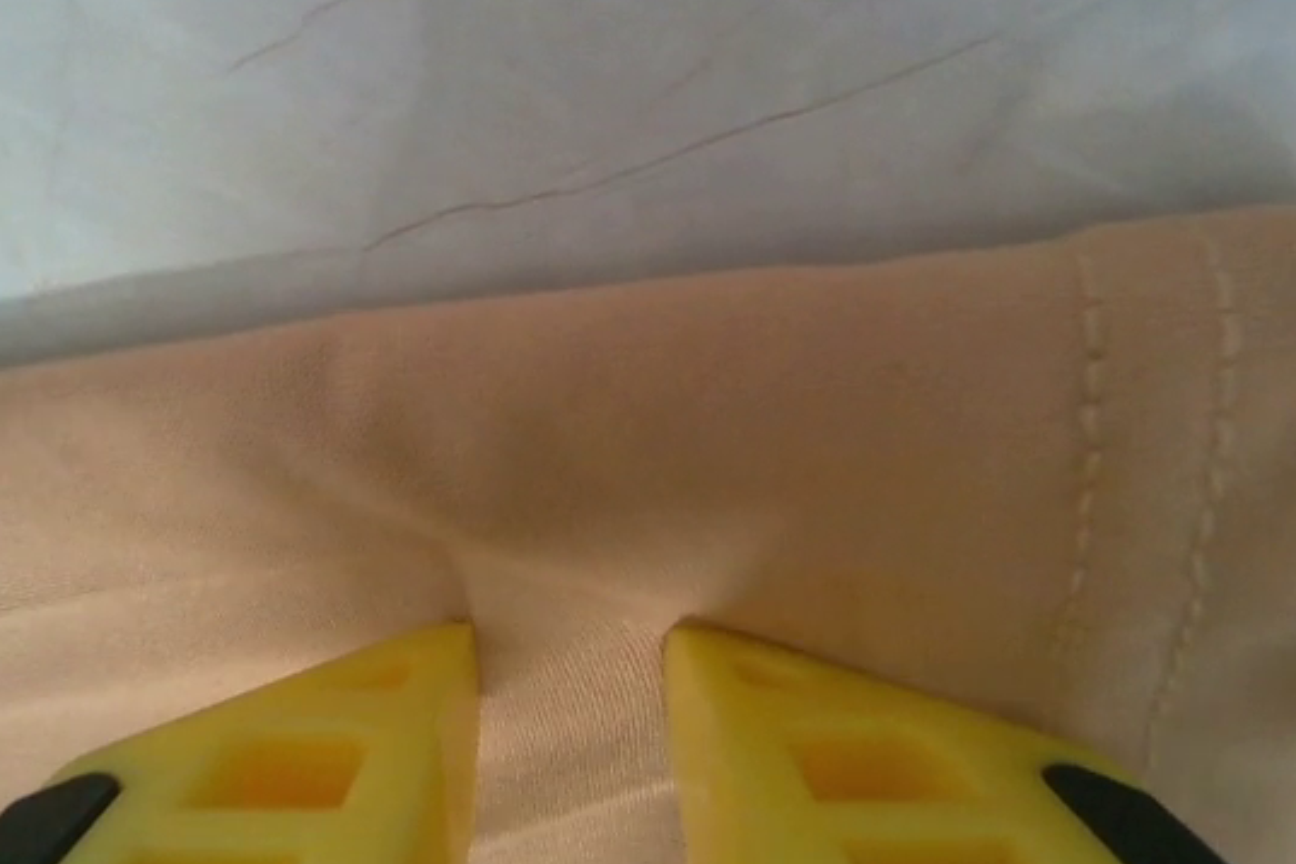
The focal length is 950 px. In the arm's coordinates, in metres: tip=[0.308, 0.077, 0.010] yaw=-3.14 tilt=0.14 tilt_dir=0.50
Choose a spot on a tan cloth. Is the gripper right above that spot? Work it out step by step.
Tan cloth: at (1031, 481)
Where the gripper would land: (576, 672)
Offset right in the picture ≈ 0.035 m
Offset up in the picture ≈ 0.030 m
Picture right, in the arm's axes = (cos(yaw), sin(yaw)) = (cos(-3.14), sin(-3.14)) = (-1.000, -0.002)
Picture up, in the arm's axes = (-sin(yaw), cos(yaw)) = (0.002, -1.000)
Move = offset right × picture right + offset up × picture up = 0.035 × (-1.000, -0.002) + 0.030 × (0.002, -1.000) = (-0.035, -0.030) m
Target = tip + move = (0.308, 0.077) + (-0.035, -0.030) = (0.273, 0.047) m
Length of the move = √((-0.035)² + (-0.030)²) = 0.046 m
Lined up (within 0.02 m)? 0.046 ≥ 0.02, so no
